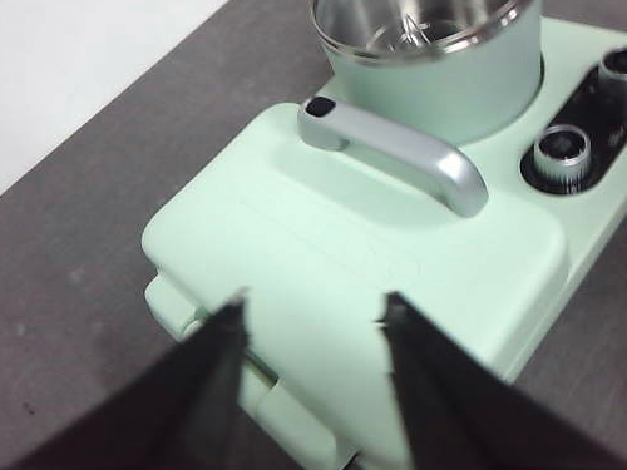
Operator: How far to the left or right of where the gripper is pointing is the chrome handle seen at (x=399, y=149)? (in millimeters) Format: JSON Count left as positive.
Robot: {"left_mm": -50}
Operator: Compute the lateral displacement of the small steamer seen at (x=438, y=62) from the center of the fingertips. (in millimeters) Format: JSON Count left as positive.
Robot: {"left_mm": -77}
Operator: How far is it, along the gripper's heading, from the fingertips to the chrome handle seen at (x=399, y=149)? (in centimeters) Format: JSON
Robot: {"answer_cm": 20.5}
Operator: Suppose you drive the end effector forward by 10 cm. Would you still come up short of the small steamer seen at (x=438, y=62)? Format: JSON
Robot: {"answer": true}
